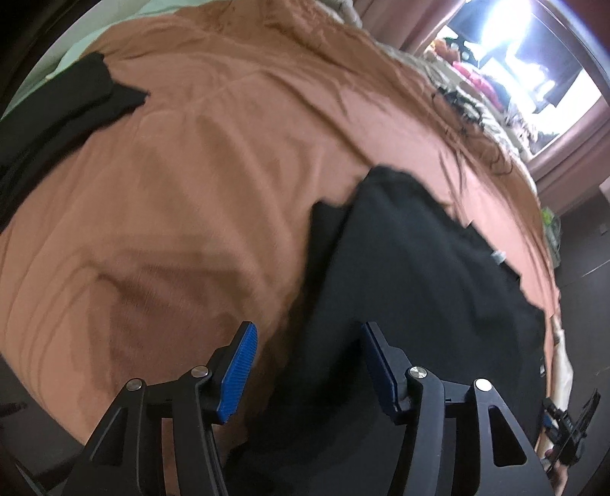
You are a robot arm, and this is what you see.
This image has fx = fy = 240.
Question: How far into the scene is point <197, 102>, counting from the camera, in mm?
Answer: 213 mm

Question: Say the depth of point <364, 97>. I need it in mm.
Answer: 389 mm

Question: Estimate the distance between the camera and point <291, 307>. I need it in mm.
Answer: 151 mm

Question: how far away is point <222, 222> from the camera in this shot
I need it in mm.
Answer: 156 mm

Question: How far apart, point to point, are point <364, 97> and point <197, 102>, in mm?
Answer: 343 mm

Question: Of point <197, 256> and point <217, 354>, which sits deeper in the scene?
Answer: point <197, 256>

Question: Let me know the depth of point <288, 293>. I need it in mm.
Answer: 154 mm

